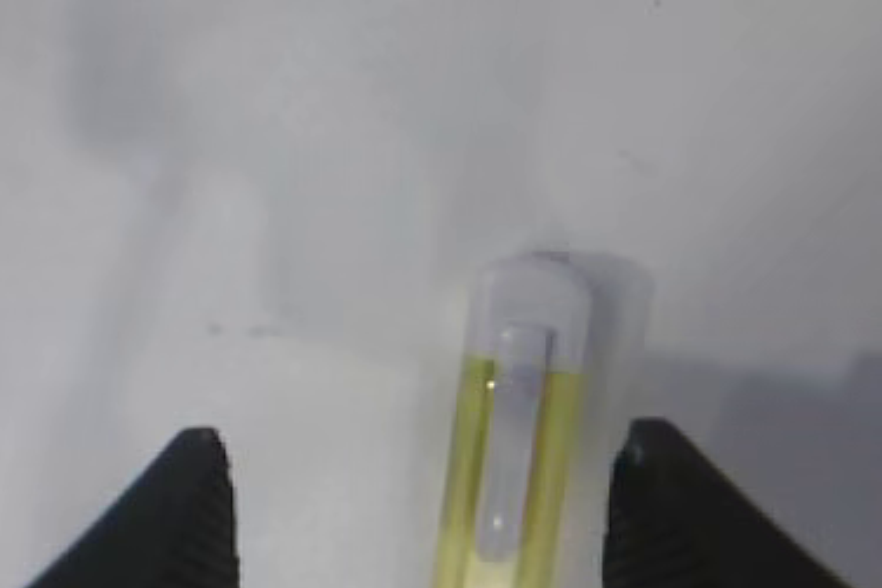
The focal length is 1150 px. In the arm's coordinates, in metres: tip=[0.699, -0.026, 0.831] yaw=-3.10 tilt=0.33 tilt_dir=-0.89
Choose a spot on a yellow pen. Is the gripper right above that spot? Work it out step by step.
Yellow pen: at (530, 302)
Going straight down, the gripper lands at: (451, 376)
Error right in the image ~ 0.009 m
Error up in the image ~ 0.010 m
Image right, in the arm's axes = (cos(yaw), sin(yaw)) = (cos(-3.10), sin(-3.10)) = (-0.999, -0.042)
Image up, in the arm's axes = (-sin(yaw), cos(yaw)) = (0.042, -0.999)
Move = error right * image right + error up * image up = 0.009 * (-0.999, -0.042) + 0.010 * (0.042, -0.999) = (-0.009, -0.010) m
Target = tip + move = (0.699, -0.026) + (-0.009, -0.010) = (0.690, -0.036) m
Distance to move = sqrt((-0.009)**2 + (-0.010)**2) = 0.013 m
Lined up (within 0.02 m)? 0.013 < 0.02, so yes
